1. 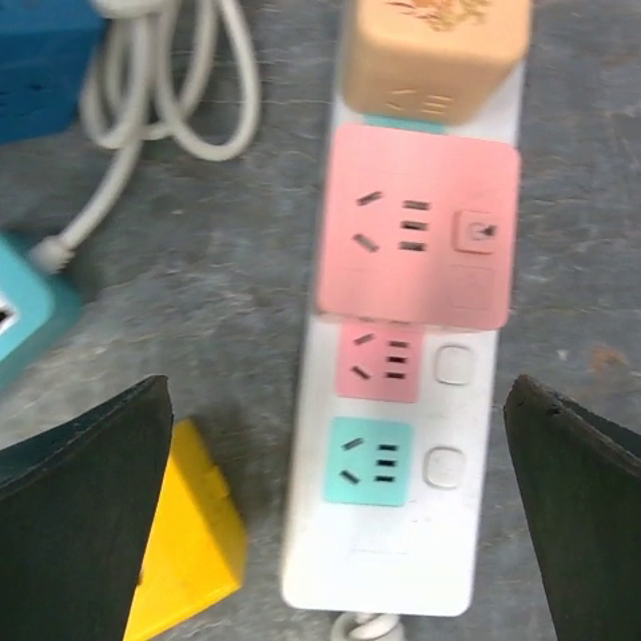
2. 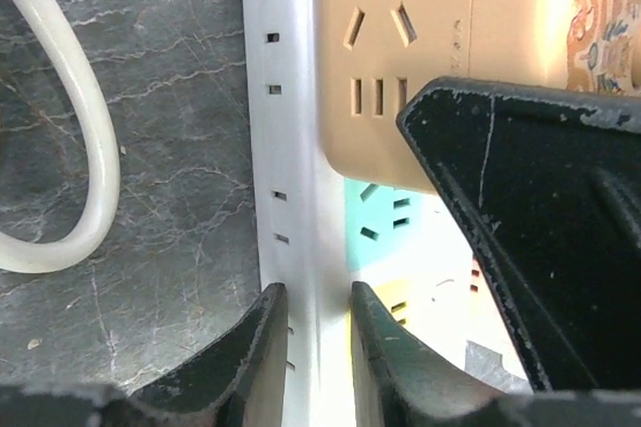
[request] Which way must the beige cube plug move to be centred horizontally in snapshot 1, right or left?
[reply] left
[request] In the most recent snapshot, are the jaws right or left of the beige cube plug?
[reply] left
